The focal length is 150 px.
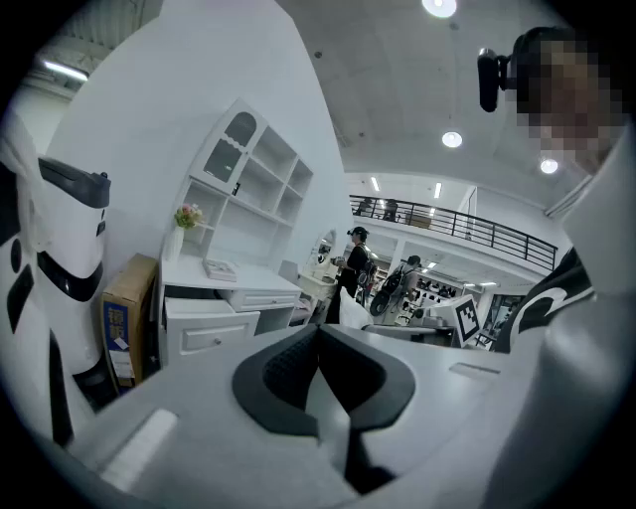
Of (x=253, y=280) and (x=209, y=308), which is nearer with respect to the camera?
(x=209, y=308)

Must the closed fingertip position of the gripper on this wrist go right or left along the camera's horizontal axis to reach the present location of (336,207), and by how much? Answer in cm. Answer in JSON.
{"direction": "right", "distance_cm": 30.7}

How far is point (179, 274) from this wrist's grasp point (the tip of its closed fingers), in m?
0.858

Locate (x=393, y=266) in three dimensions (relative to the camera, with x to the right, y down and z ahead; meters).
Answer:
(2.313, 0.433, 4.350)

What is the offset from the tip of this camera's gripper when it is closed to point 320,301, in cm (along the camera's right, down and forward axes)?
(2.2, 64.1, 195.9)

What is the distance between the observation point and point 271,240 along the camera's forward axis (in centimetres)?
165.0

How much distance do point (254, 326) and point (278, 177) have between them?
3.841 ft

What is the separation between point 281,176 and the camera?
1.323 m

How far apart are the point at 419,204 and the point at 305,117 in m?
4.591

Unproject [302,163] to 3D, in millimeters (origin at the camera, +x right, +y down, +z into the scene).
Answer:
(-159, -905, 1377)

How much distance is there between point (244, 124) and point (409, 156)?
5.356 meters

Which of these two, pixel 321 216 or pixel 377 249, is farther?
pixel 377 249

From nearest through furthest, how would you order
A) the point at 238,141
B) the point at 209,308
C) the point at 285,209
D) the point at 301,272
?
the point at 209,308 → the point at 238,141 → the point at 285,209 → the point at 301,272

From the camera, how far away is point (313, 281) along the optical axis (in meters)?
2.044

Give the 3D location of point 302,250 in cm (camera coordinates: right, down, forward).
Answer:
(-22.7, -4.3, 213.9)

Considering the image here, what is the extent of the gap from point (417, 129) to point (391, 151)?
46.37 inches

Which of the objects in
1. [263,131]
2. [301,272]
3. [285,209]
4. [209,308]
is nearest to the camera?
[209,308]

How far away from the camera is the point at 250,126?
85.2 centimetres

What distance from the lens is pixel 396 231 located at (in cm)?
452.1

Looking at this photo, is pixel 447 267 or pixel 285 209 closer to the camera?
pixel 285 209

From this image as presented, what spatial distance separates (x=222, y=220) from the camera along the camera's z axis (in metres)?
1.166

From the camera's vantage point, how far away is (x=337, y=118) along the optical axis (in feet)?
13.061

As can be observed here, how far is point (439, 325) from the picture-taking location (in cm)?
17.2

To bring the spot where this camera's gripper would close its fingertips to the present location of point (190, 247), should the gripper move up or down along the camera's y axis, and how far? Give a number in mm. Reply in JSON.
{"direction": "up", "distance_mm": 101}

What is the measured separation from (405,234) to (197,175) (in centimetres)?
504.9

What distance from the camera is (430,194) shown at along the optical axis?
14.665 ft

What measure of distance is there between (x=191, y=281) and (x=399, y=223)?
527.0 cm
